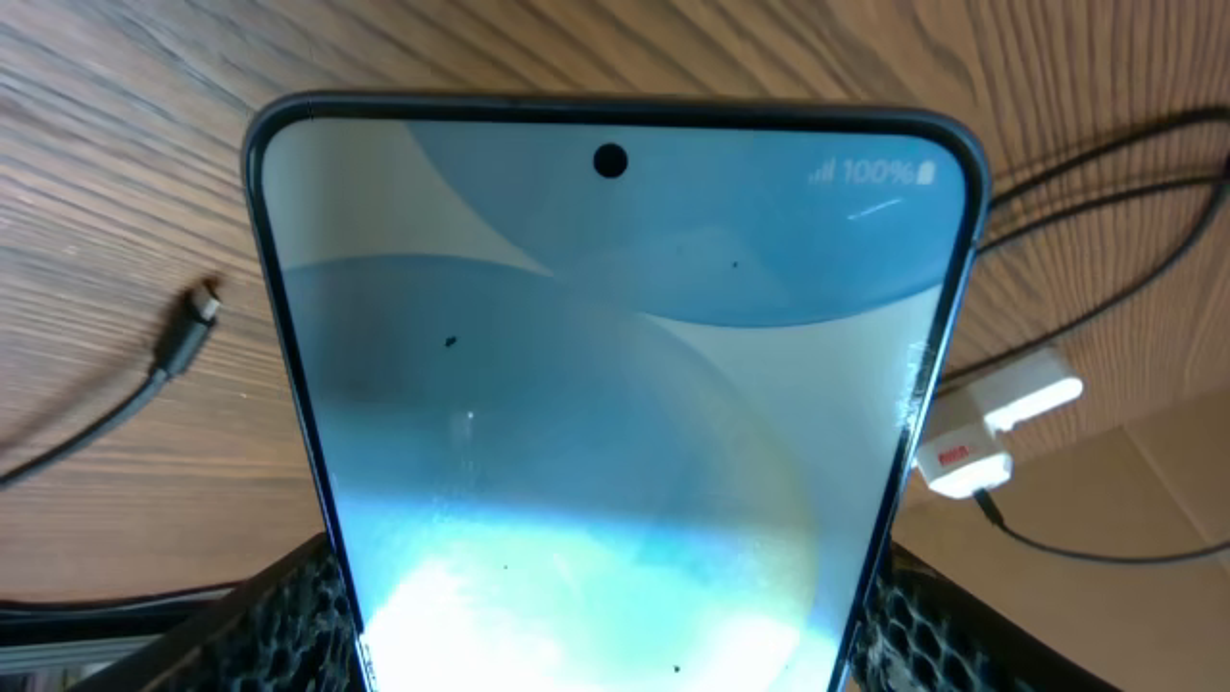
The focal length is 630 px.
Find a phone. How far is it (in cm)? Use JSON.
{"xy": [617, 295], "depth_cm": 7.0}
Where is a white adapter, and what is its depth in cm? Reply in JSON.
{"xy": [963, 460], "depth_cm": 38.9}
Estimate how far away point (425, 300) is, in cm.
7.0
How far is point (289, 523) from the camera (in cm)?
32.3
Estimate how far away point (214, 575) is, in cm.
36.2
